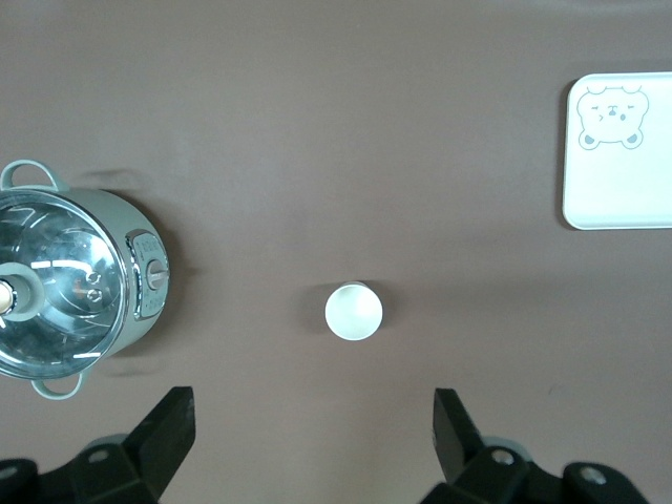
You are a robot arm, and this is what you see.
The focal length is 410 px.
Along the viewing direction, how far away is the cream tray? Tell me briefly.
It's 59.7 cm away.

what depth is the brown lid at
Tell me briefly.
I can't find the brown lid in this picture.

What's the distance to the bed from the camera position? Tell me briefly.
There isn't a bed in this view.

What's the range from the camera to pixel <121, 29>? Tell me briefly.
Depth: 59.0 cm.

